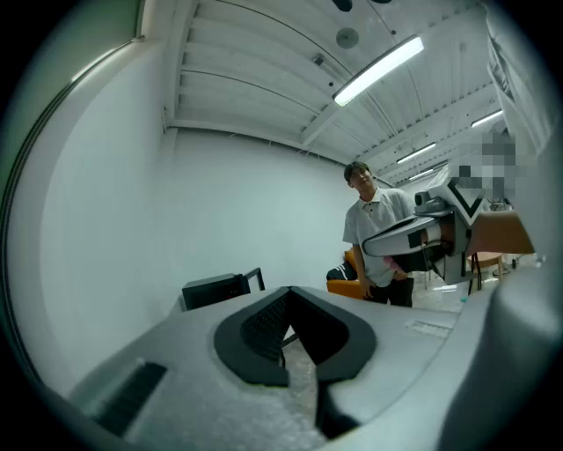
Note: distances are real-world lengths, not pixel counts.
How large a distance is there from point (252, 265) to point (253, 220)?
0.51m

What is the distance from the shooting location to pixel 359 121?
1.87 meters

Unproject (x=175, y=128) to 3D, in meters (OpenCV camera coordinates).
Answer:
(-1.329, -1.171, 1.148)

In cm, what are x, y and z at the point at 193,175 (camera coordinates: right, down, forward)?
(-98.6, -51.9, 123.8)

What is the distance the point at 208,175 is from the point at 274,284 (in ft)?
4.78

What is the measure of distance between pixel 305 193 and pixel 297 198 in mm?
217

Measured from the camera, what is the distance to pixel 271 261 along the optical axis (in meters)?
1.50

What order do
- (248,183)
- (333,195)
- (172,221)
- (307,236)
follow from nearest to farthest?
(172,221) < (248,183) < (307,236) < (333,195)

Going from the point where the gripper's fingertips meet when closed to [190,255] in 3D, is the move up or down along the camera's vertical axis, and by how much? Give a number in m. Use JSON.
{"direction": "down", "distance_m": 0.250}

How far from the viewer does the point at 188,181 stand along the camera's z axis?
1.20m

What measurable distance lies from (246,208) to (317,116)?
1802 millimetres

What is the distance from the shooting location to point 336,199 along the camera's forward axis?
99.82 inches

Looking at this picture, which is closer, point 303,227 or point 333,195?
point 303,227

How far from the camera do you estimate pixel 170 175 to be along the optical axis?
42.67 inches

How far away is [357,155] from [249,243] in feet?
11.36

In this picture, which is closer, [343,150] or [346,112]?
[346,112]

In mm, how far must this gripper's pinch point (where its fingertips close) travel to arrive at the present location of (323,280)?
1996

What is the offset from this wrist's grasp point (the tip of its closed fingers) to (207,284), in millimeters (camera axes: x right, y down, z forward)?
(-487, 328, 613)

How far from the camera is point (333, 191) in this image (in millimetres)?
2557

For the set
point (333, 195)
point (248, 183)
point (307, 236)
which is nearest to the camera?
point (248, 183)

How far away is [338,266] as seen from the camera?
2082 mm

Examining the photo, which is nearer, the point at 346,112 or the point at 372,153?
the point at 346,112

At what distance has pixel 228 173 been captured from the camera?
1476 mm

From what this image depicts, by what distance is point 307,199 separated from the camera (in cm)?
207.1

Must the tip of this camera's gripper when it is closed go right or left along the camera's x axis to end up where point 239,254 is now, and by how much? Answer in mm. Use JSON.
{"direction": "left", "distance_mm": 467}

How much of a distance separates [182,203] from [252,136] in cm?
131.1

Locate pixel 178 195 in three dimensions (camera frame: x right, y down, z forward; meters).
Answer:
(-1.061, -0.284, 1.116)
